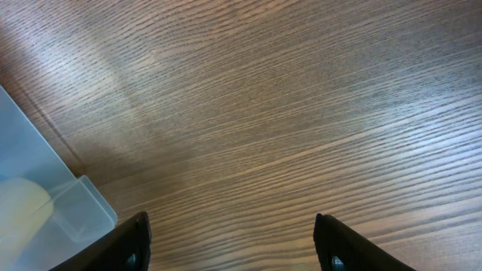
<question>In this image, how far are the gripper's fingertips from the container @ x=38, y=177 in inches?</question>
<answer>10.3 in</answer>
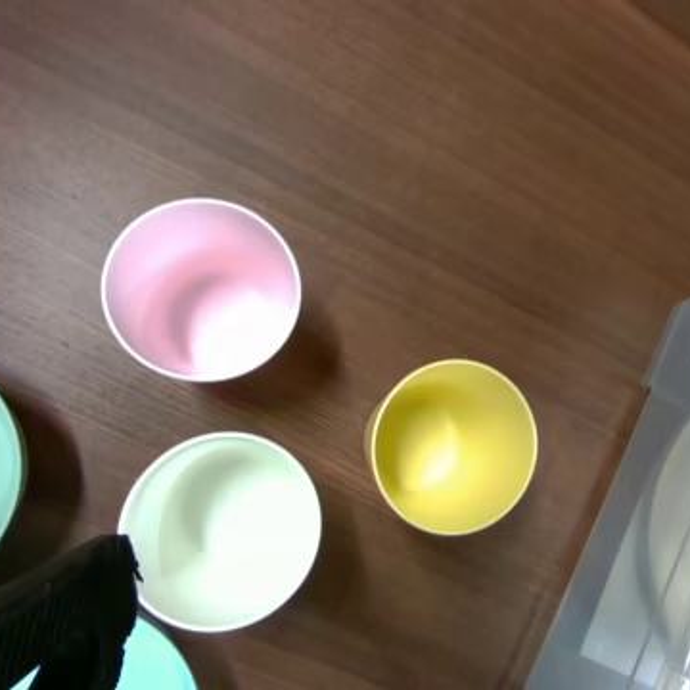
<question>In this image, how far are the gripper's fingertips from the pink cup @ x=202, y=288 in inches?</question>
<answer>10.8 in</answer>
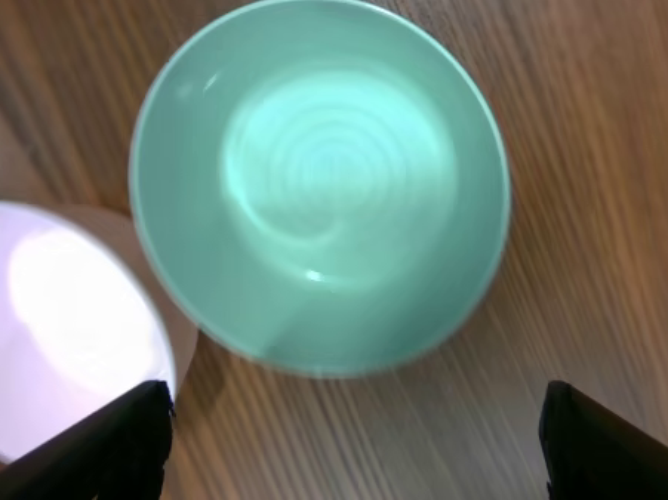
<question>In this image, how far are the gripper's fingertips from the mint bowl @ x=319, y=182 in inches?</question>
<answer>4.7 in</answer>
